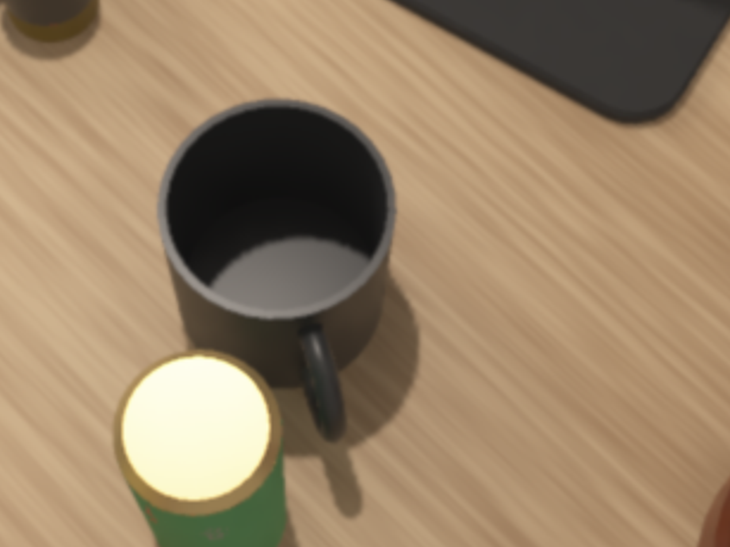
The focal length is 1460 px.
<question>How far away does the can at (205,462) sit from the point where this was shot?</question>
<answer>I'd say 449 millimetres.</answer>
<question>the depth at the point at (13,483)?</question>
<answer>Its depth is about 579 millimetres.</answer>
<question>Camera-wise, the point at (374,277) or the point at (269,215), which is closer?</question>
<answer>The point at (374,277) is nearer.</answer>
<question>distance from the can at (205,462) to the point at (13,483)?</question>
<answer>My estimate is 161 millimetres.</answer>
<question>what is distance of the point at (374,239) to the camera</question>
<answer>Its depth is about 596 millimetres.</answer>
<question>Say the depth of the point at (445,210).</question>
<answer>Depth: 629 millimetres.</answer>
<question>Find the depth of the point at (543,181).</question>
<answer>635 millimetres, roughly.</answer>
